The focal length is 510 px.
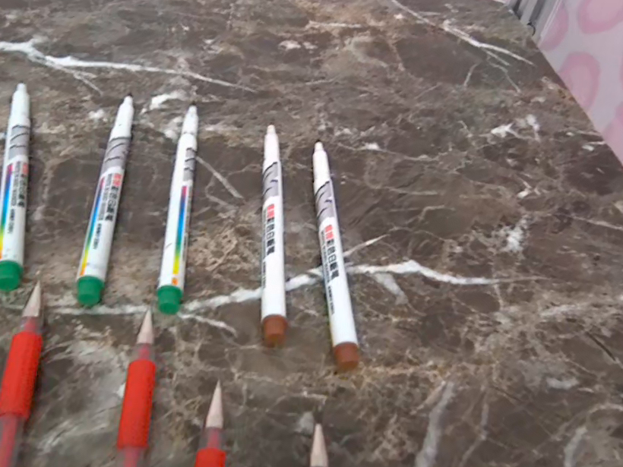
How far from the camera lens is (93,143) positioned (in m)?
0.276

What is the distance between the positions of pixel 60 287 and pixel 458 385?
0.567 ft

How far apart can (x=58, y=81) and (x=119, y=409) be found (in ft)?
0.659

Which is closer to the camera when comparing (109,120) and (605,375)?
(605,375)

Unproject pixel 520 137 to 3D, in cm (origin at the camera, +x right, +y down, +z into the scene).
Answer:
(13.9, -6.0, 33.5)

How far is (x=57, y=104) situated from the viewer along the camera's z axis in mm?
292

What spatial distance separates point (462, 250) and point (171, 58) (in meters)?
0.219

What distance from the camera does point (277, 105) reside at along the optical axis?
1.052 feet

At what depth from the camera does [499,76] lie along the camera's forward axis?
380 millimetres

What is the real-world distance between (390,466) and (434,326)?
2.53 inches

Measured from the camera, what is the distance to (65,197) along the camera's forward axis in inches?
9.88

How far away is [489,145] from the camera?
1.061 feet

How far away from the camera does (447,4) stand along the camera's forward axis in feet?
1.464

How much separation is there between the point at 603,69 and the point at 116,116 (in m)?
0.381

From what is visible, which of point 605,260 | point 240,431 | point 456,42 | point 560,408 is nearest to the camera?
point 240,431

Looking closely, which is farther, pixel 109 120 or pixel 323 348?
pixel 109 120

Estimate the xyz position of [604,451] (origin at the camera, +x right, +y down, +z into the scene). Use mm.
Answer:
(118, 82, 207)

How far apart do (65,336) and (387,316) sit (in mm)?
135

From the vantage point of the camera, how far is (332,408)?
0.667 feet

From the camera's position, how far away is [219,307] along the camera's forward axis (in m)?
0.224

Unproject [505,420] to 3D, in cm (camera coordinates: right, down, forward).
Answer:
(7.9, 7.1, 20.9)

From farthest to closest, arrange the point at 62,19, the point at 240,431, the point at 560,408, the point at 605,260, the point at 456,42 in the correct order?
the point at 456,42
the point at 62,19
the point at 605,260
the point at 560,408
the point at 240,431
